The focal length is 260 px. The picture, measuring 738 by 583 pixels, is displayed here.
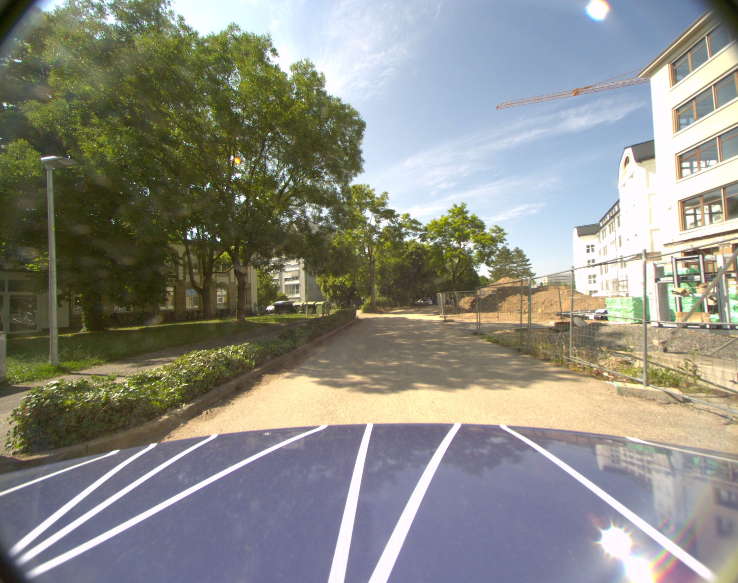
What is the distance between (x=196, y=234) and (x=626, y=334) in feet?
42.0

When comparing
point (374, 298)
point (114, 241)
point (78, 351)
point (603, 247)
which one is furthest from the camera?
point (603, 247)

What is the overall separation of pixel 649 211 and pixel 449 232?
923 inches

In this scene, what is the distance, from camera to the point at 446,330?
43.3ft

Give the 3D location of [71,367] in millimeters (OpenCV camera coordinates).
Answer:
(-7080, 1736, 6144)

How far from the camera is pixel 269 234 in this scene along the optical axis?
28.7 feet

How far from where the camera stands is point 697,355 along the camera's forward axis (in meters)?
5.89

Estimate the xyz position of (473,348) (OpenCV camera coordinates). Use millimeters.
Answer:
(3286, 1713, 8230)

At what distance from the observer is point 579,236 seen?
227ft

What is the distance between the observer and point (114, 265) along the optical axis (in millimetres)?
11357

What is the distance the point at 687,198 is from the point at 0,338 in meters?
45.9

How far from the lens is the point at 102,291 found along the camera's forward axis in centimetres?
1003

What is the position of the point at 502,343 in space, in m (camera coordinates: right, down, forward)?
(4.31, 1.58, 8.43)

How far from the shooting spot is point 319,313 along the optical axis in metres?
25.7

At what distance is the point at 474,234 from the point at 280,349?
2297 cm

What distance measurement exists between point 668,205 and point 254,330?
109 feet

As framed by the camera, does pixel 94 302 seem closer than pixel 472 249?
Yes

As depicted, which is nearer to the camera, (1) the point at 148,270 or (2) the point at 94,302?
(2) the point at 94,302

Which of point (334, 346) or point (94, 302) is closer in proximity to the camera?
point (334, 346)

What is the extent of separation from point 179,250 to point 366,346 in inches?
953

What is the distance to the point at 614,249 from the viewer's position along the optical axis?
5491cm

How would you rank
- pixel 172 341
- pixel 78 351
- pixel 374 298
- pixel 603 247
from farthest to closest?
1. pixel 603 247
2. pixel 374 298
3. pixel 172 341
4. pixel 78 351

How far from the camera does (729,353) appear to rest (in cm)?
584
